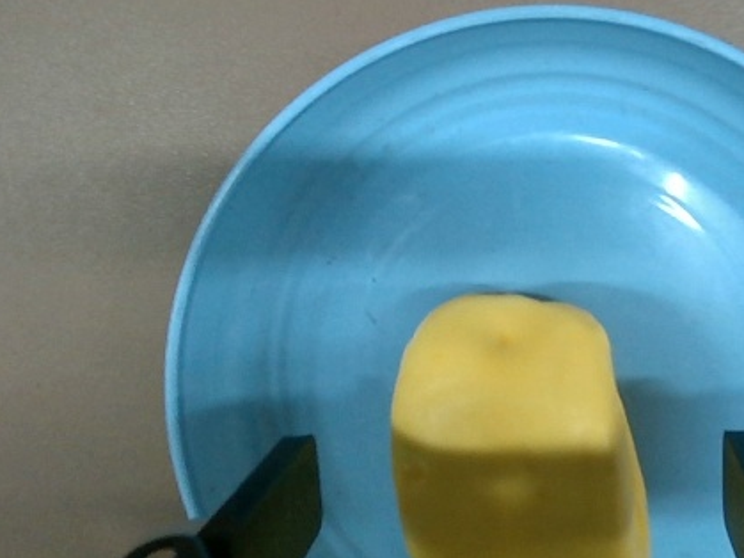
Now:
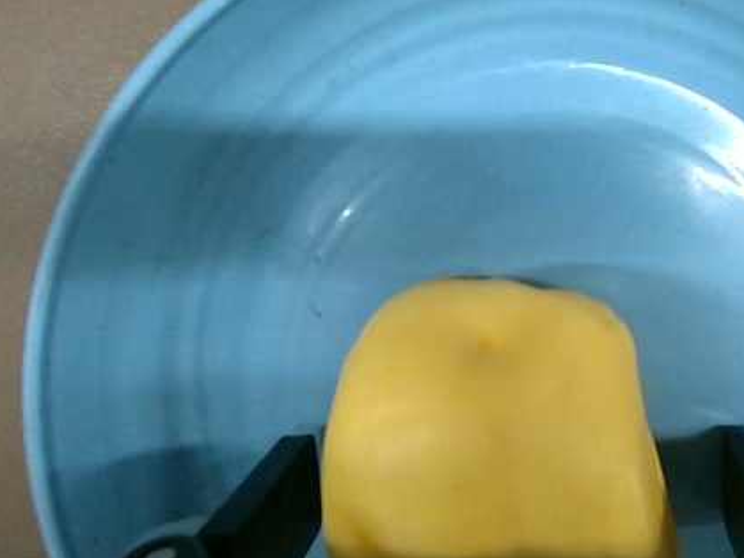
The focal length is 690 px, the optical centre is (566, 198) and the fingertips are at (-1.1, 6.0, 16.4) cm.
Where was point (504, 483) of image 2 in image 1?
[517, 434]
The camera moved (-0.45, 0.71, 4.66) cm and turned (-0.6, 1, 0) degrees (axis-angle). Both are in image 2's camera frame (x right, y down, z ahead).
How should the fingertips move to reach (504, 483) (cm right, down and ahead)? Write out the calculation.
Same point in image 1: (517, 434)
Lens distortion: small
With the camera's turn undone = (517, 434) rotated by (0.6, -1, 0) degrees = (505, 426)
Parallax in y = 426 - 483 = -57 px
Pixels from centre = 426 - 198 = 228 px
Depth = (focal length * move down - pixels from centre * move ahead) / parallax = (690 * 0.71 - 228 * 4.66) / (-57) = (489.9 - 1062.48) / (-57) = -572.58 / (-57) = 10.0 cm
Right of the camera = (x - centre x) * depth / focal length = (504 - 566) * 10.0 / 690 = -0.9 cm
Down from the camera = (y - centre y) * depth / focal length = (483 - 198) * 10.0 / 690 = 4.1 cm
Offset = (right, down, depth) - fingertips = (-0.9, 4.1, 10.0) - (-1.1, 6.0, 16.4) = (0.2, -1.9, -6.4) cm
Between the fingers? no
